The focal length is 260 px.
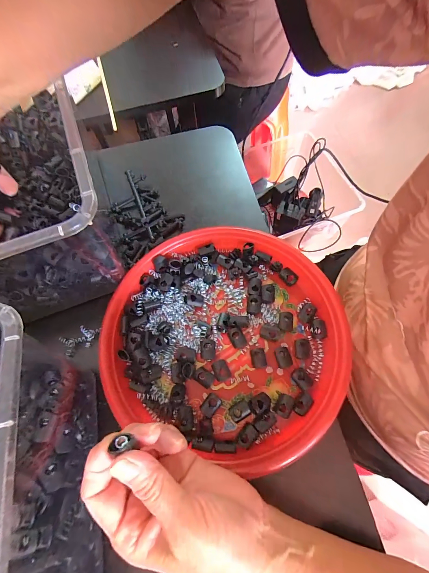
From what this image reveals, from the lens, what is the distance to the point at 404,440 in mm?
270

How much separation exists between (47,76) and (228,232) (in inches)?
8.13

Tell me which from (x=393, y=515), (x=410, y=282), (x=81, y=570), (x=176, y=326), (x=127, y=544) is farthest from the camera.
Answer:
(x=393, y=515)

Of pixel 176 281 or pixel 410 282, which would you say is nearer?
pixel 410 282

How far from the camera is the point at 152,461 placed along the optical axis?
0.156m

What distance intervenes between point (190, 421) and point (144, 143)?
0.392 meters

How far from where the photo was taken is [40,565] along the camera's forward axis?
161 millimetres

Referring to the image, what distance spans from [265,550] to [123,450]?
0.109 metres

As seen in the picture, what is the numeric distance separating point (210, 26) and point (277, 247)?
0.990ft

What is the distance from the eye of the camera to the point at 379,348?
0.893 ft

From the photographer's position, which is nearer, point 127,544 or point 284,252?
point 127,544

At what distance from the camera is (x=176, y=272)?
0.304 meters

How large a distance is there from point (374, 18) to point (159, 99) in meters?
0.366

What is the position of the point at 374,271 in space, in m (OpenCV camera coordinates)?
(0.175, -0.016, 0.288)

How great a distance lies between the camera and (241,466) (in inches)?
8.63

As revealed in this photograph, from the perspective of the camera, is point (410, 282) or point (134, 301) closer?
point (410, 282)

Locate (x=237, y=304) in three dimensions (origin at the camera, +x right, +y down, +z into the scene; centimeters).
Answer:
(2.5, 2.0, 29.1)

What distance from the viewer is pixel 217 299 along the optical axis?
0.971 feet

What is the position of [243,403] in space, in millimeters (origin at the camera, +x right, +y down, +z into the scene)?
(28, 112, 251)

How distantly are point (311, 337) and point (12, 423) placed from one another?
0.246 metres

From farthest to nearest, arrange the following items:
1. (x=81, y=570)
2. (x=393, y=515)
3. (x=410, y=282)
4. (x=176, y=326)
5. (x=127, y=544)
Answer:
1. (x=393, y=515)
2. (x=176, y=326)
3. (x=410, y=282)
4. (x=81, y=570)
5. (x=127, y=544)

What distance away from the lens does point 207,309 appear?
291 millimetres

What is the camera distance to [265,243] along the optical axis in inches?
11.84
